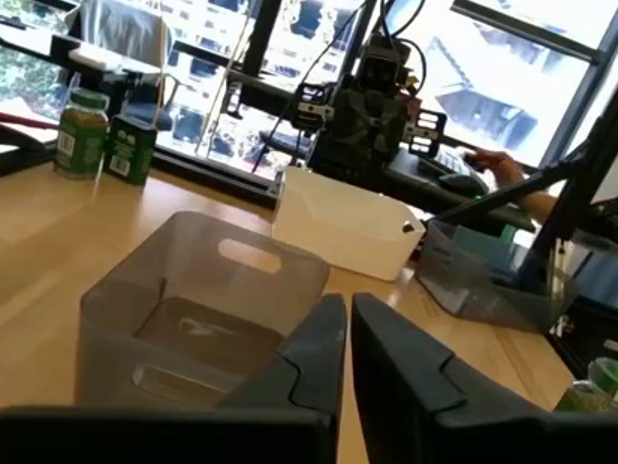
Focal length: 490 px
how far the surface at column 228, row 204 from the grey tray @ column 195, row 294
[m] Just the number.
0.307
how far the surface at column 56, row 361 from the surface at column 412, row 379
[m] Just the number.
0.327
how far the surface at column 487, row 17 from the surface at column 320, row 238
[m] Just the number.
3.070
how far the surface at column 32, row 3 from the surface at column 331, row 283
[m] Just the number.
3.198
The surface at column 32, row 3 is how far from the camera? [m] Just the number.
2.878
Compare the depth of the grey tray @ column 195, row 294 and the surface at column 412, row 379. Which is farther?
grey tray @ column 195, row 294
